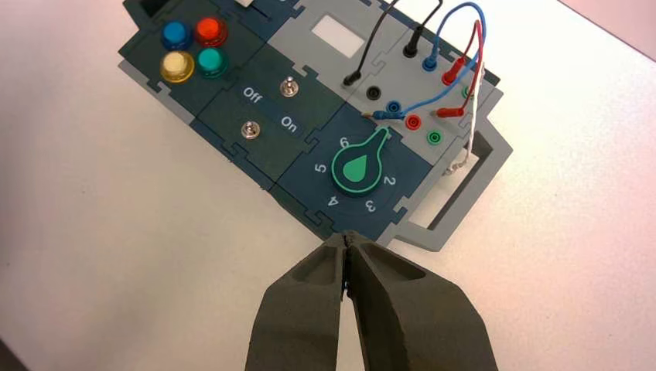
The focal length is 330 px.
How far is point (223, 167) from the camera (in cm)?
37.8
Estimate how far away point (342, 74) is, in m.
0.310
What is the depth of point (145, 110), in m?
0.395
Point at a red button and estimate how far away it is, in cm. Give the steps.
Pixel: (210, 27)
Opposite edges: (195, 32), (227, 32)
Apparent size = 227 − 195 = 32 px
Real size ≈ 3.0 cm
Depth = focal length × real size ÷ apparent size = 330 × 3.0 ÷ 32 = 30.9 cm
